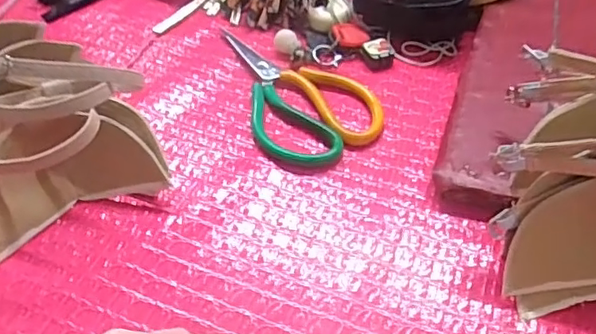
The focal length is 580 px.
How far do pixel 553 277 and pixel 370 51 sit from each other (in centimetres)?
25.0

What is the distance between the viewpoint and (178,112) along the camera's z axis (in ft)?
1.581

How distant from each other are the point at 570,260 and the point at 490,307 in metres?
0.057

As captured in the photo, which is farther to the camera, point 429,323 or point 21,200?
point 21,200

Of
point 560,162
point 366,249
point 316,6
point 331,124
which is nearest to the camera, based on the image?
point 560,162

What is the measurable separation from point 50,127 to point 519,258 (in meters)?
0.322

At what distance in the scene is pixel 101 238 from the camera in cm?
39.6

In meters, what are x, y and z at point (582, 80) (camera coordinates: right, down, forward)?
(0.176, -0.053, 0.357)

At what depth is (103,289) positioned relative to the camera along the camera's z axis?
0.368 metres

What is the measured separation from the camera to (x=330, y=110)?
46.7 centimetres

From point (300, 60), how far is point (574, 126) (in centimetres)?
24.5

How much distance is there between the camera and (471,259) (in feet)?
1.240

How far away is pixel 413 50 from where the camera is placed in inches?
21.02

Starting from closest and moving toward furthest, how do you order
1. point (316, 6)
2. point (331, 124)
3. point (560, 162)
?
1. point (560, 162)
2. point (331, 124)
3. point (316, 6)

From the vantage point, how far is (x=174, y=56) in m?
0.536

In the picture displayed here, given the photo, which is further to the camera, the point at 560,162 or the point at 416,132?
the point at 416,132

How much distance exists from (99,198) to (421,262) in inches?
9.18

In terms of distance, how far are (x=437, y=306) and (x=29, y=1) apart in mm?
502

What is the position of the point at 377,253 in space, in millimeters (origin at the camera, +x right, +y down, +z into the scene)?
(53, 57, 384)

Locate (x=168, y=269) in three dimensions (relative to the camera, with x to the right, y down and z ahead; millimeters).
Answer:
(-85, 68, 379)

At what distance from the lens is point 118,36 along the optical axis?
0.553 meters

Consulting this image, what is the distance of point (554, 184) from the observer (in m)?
0.344
